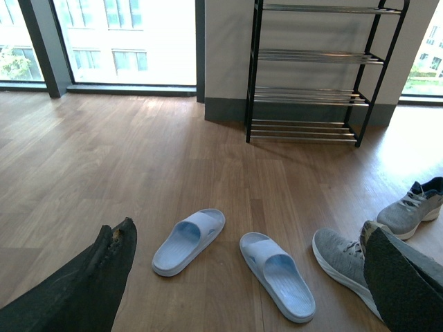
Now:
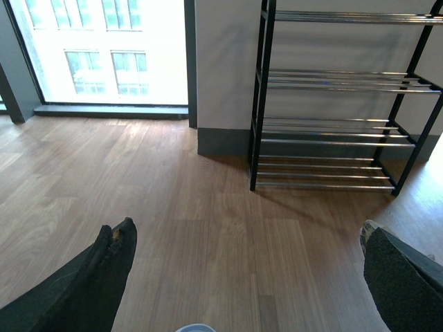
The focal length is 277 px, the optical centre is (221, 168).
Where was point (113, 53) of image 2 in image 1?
[114, 52]
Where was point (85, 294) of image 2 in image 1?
on the gripper
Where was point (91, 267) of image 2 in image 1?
on the gripper
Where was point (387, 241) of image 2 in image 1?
on the gripper
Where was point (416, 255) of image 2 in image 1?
on the gripper
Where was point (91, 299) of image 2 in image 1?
on the gripper
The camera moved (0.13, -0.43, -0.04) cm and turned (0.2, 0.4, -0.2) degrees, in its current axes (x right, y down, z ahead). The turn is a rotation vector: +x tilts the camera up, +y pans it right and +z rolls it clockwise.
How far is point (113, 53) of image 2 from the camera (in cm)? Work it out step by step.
Same point in image 1: (114, 52)
Lens distortion: small
With the camera's turn undone = (114, 52) rotated by (-0.2, -0.4, 0.2) degrees = (112, 52)
Disparity in x = 112 - 113 = -1 px, too small to triangulate
Depth: about 144.6 cm
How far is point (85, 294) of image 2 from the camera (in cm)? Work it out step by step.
Same point in image 1: it moves with the camera, so can't triangulate
Depth: about 6.8 cm
